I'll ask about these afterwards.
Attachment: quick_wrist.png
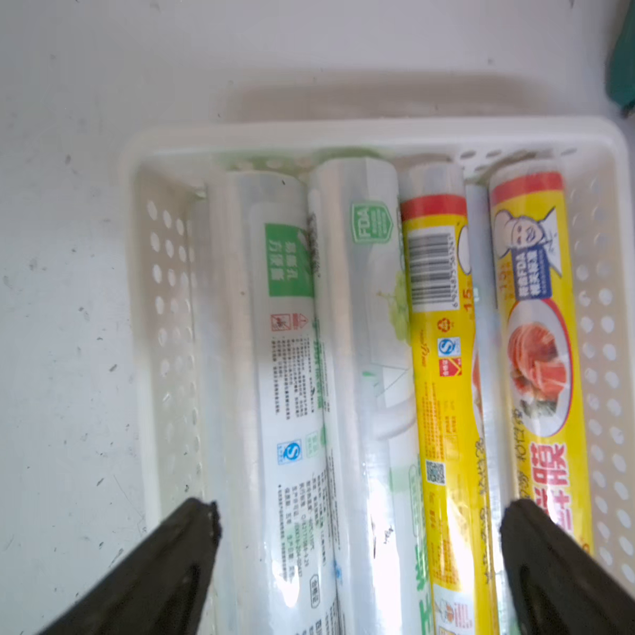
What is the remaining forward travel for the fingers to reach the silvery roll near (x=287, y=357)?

2.9 inches

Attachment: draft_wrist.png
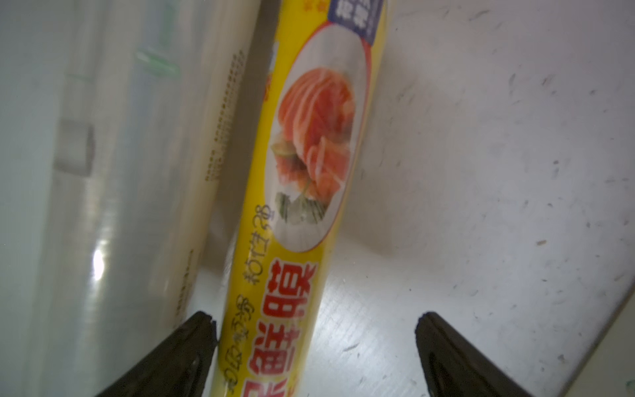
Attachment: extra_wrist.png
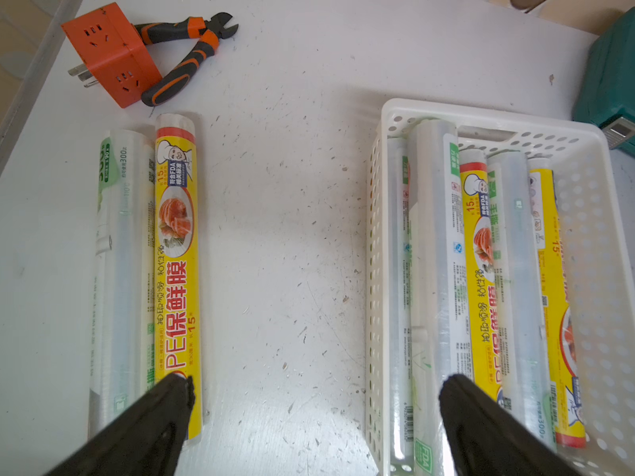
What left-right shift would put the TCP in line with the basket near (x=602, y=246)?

Right by 12.0 inches

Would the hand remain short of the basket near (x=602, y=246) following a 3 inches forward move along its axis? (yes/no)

Yes

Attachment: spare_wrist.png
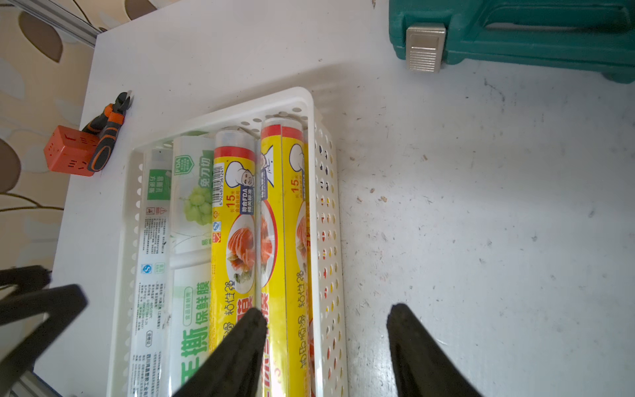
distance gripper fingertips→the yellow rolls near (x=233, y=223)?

5.7 inches

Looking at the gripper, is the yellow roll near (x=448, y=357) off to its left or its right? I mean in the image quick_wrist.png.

Right

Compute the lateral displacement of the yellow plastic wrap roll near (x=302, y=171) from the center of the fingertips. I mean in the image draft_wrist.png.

Left by 0.2 inches

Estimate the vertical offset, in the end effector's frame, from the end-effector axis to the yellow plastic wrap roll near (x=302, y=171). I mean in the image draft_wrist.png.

Up by 2.5 inches

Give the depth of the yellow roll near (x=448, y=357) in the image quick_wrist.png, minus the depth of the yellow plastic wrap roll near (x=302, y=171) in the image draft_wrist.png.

4.6 inches

